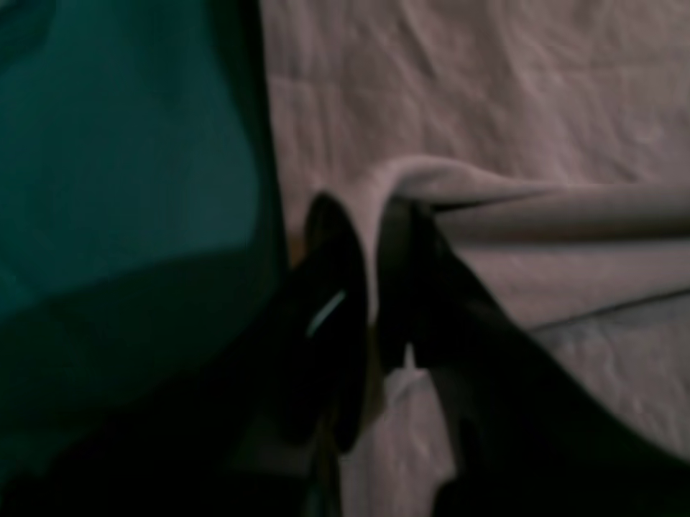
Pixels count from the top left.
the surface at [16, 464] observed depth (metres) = 0.121
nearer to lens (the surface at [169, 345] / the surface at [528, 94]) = surface at [169, 345]
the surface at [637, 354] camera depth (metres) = 0.146
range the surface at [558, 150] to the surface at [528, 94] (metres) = 0.027
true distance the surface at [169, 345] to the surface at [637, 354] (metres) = 0.175
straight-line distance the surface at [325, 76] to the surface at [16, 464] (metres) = 0.156
